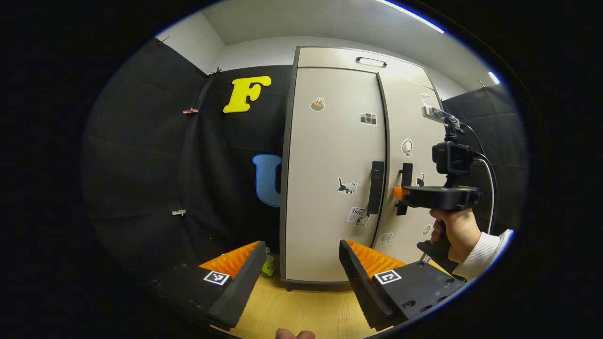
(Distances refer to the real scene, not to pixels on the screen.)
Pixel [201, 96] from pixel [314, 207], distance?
approximately 104.6 cm
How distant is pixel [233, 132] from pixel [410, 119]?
approximately 84.4 cm
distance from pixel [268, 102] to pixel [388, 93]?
approximately 65.2 cm
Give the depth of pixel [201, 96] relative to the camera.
approximately 73.5 cm
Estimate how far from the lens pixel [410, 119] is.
approximately 33.5 cm
